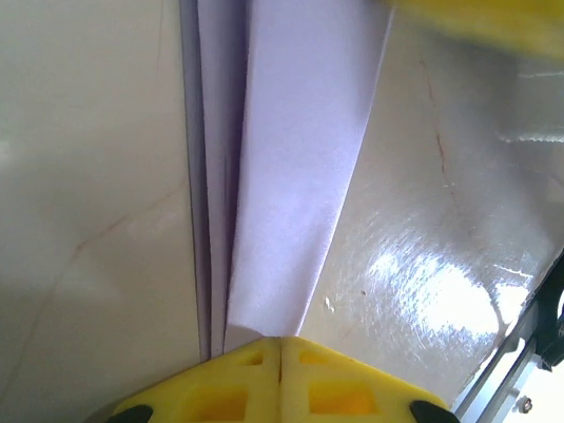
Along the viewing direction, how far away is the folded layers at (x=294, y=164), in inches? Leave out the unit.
3.5
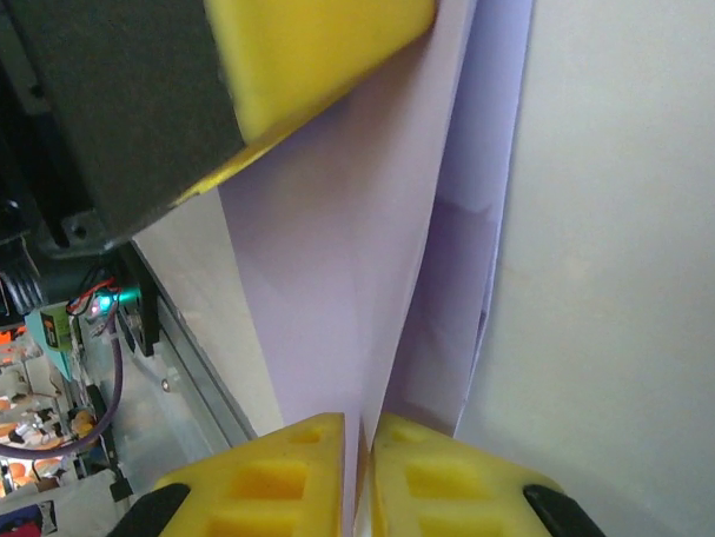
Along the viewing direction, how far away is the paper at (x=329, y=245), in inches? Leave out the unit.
5.2
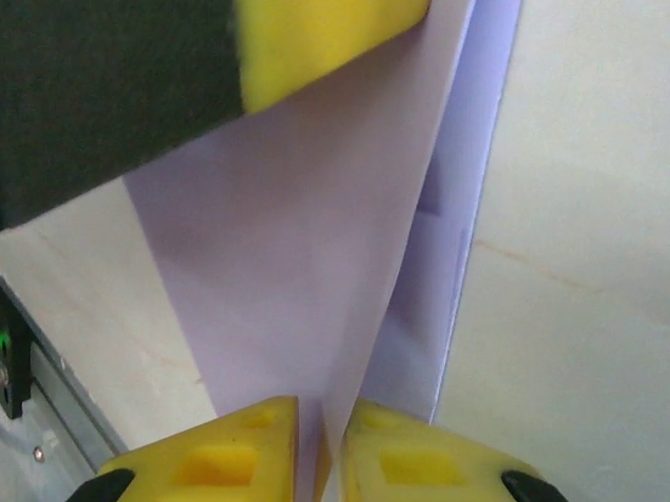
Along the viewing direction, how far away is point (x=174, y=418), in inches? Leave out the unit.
6.4
